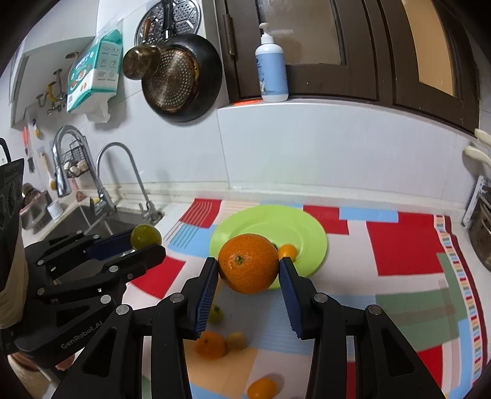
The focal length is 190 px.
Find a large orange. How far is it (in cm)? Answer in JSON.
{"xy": [248, 258], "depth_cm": 11.0}
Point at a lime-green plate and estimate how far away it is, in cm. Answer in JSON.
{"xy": [284, 225], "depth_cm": 39.0}
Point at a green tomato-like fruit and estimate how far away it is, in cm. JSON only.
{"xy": [144, 234], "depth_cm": 13.4}
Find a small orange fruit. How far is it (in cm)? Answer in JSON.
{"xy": [287, 249], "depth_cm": 30.0}
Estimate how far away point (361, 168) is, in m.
0.350
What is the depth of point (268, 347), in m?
0.198
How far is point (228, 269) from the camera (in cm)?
11.0
